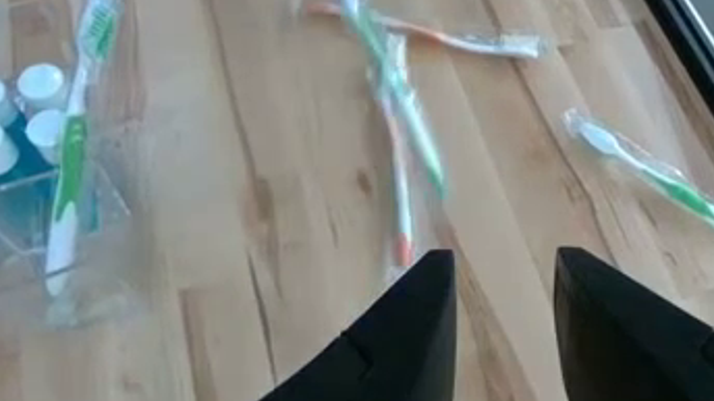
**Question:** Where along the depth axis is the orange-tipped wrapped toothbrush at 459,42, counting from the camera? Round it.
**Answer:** 51 cm

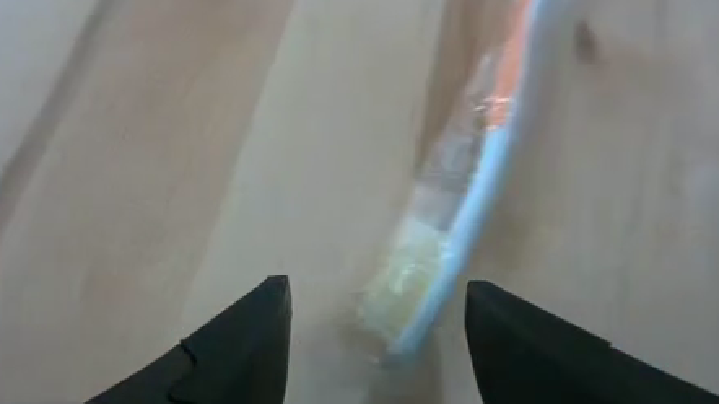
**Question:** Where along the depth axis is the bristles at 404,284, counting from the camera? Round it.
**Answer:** 13 cm

